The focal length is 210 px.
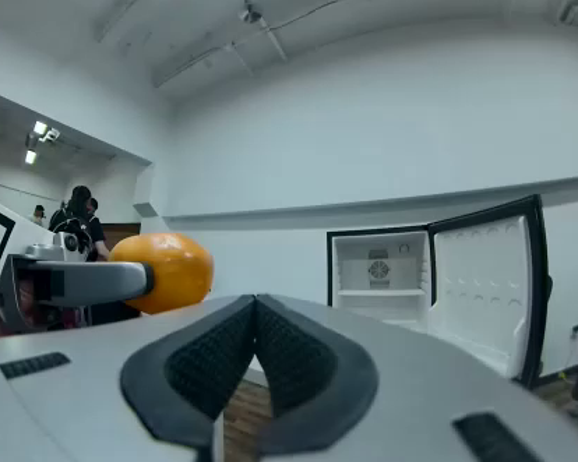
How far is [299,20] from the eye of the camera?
1342mm

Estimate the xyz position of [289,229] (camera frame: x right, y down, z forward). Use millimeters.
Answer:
(7, -11, 1760)

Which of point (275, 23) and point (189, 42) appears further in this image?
point (189, 42)

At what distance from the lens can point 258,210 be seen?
1736mm

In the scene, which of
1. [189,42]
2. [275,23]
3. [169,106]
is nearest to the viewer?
[275,23]

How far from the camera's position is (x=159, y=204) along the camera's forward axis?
2.113 m

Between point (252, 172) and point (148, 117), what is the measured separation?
159.7 centimetres

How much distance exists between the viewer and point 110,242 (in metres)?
2.796

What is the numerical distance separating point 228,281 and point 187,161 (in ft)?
4.591

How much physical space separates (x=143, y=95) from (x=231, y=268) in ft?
7.613

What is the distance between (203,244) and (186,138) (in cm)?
130.6

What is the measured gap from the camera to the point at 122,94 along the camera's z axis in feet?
5.155

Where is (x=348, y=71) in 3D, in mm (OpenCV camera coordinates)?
(567, -1340, 1503)

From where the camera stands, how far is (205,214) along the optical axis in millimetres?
1953

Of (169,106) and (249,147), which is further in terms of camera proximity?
(169,106)

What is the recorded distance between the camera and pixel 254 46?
1.595m

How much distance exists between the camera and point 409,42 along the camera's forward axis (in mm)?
1289

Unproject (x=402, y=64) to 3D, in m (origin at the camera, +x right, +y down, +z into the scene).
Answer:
(0.993, -1.288, 1.323)

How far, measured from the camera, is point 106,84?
54.41 inches

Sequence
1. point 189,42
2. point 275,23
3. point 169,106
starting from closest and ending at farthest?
point 275,23, point 189,42, point 169,106

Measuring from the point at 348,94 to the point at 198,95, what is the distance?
1.893 meters

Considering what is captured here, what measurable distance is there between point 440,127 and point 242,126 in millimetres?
1696

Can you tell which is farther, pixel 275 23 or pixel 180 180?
pixel 180 180
